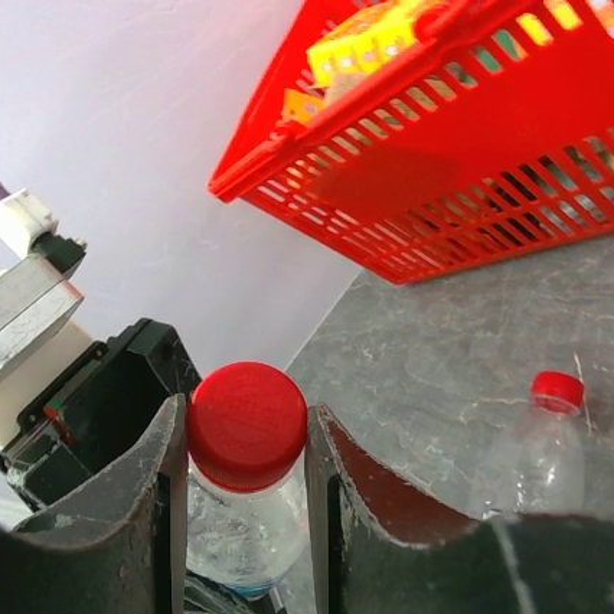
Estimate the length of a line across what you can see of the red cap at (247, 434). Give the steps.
Physical size ≈ 3.1 cm
Endpoints: (247, 362), (247, 492)
Size in the image = 492 − 362 = 130 px
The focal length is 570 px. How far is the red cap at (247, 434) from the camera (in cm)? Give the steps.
Distance from the camera = focal length × physical size ÷ size in the image = 570 × 3.1 ÷ 130 = 13.6 cm
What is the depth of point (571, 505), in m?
0.332
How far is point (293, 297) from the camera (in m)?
0.803
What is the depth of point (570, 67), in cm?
31.0
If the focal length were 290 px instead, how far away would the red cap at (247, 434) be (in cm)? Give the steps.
Distance from the camera = focal length × physical size ÷ size in the image = 290 × 3.1 ÷ 130 = 6.9 cm
